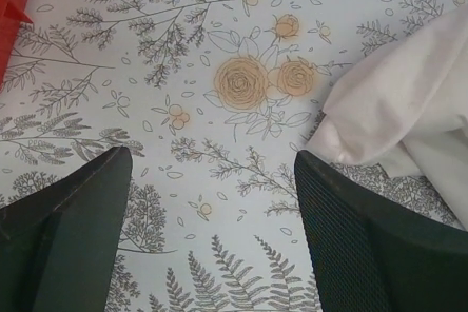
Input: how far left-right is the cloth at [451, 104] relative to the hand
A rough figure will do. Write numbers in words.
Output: right by one hundred forty-four millimetres
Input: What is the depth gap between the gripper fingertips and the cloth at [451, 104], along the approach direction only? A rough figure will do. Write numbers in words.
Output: seventy-eight millimetres
